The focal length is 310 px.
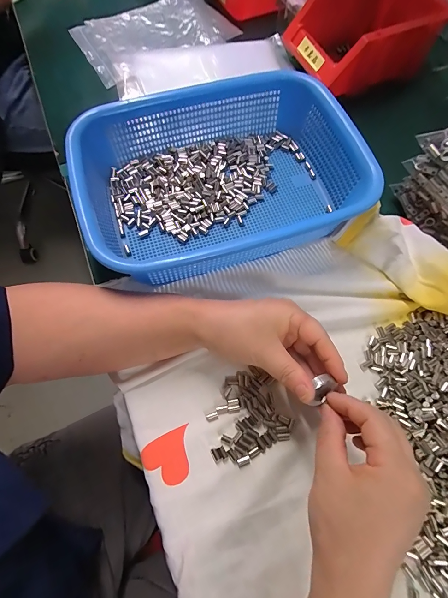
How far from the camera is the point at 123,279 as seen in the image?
0.33m

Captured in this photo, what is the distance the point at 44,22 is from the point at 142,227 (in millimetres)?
517

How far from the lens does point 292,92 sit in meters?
0.36

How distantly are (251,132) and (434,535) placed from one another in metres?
0.45

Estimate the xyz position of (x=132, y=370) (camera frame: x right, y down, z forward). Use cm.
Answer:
(-8.8, 6.9, 29.6)

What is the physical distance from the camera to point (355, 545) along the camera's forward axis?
0.18 m

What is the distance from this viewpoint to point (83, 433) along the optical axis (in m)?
0.42

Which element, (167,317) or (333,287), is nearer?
(167,317)

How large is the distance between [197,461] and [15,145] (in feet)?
2.89

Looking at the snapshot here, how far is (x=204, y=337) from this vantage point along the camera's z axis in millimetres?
254

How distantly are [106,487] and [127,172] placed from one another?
0.38 m

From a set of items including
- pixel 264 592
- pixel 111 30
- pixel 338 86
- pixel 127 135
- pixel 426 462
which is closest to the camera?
pixel 264 592

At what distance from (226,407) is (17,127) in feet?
2.78

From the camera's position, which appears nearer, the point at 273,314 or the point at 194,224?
the point at 273,314

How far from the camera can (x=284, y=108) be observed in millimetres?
376

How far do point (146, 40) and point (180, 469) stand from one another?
1.971ft

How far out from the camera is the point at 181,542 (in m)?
0.25

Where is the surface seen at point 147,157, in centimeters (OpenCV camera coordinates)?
(-9.3, -17.3, 37.4)

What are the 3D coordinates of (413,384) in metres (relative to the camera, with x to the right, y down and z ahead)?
(0.181, 0.081, 0.292)

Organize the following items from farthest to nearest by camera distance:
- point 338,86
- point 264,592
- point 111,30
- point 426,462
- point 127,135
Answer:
point 111,30, point 338,86, point 127,135, point 426,462, point 264,592

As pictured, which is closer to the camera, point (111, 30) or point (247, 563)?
point (247, 563)

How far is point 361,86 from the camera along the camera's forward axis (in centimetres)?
42.6

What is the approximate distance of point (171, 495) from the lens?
0.858ft
